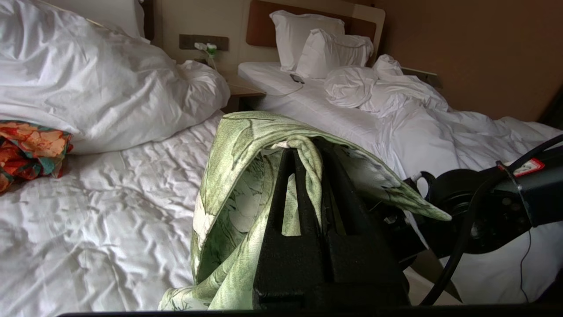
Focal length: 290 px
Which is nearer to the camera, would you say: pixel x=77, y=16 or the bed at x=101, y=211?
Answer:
the bed at x=101, y=211
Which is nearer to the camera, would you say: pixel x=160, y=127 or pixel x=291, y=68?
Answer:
pixel x=160, y=127
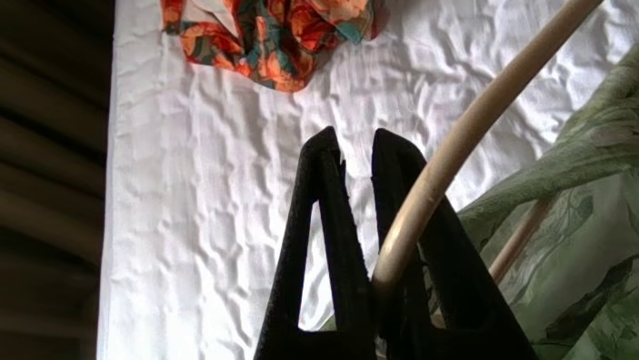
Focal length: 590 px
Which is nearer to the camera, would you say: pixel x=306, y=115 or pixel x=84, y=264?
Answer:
pixel x=306, y=115
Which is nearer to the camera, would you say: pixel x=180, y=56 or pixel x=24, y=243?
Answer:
pixel x=180, y=56
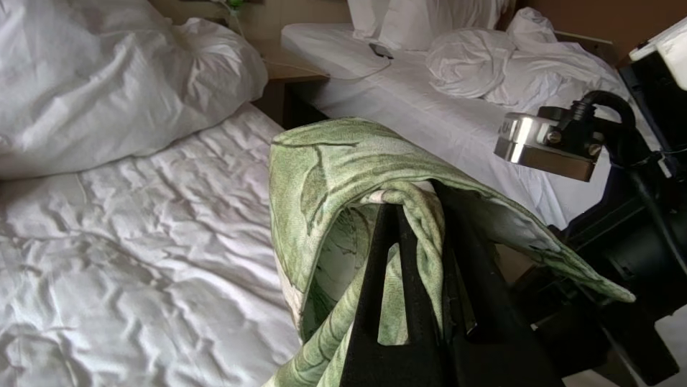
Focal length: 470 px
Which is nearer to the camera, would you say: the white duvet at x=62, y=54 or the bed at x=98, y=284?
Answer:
the bed
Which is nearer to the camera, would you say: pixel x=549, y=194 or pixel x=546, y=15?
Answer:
pixel x=549, y=194
